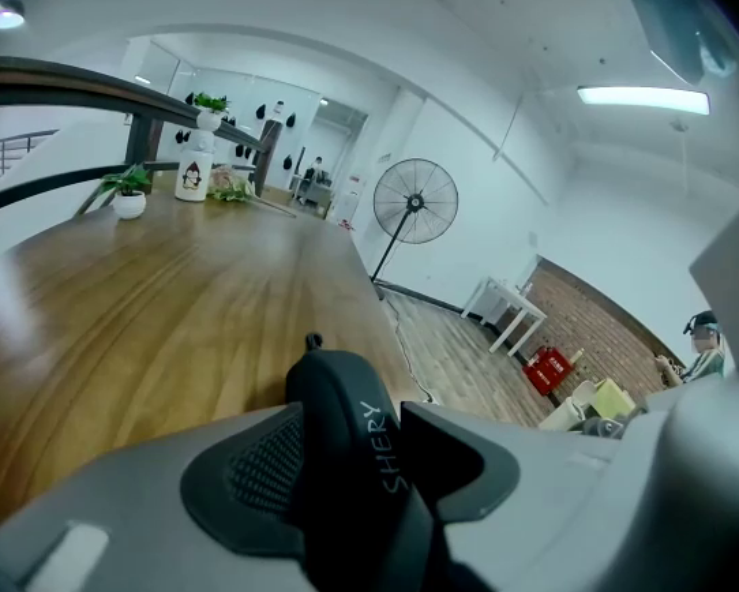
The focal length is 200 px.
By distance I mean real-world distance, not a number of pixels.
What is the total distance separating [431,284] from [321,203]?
2.97 metres

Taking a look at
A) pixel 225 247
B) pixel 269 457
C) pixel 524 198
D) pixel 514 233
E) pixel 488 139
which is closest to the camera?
pixel 269 457

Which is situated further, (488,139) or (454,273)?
(454,273)

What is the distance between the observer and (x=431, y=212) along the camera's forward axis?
1.89 m

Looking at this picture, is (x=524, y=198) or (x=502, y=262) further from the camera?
(x=502, y=262)

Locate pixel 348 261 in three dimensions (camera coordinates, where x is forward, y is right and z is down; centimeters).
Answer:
(48.6, -5.0, -8.4)

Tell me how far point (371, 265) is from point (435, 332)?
106.4 centimetres

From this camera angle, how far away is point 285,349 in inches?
7.05

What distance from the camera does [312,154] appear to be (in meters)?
4.04

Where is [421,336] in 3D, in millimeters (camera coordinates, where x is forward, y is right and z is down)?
(2026, 531, 400)

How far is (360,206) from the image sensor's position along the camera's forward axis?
2654 millimetres

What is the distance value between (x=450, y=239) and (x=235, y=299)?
8.637 ft

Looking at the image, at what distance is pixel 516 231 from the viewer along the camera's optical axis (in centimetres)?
259.9

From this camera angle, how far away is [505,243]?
104.96 inches

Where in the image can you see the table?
(115, 330)

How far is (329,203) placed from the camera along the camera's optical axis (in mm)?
3857

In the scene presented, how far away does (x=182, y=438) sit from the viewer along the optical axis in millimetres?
52

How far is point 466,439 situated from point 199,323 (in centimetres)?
21.3
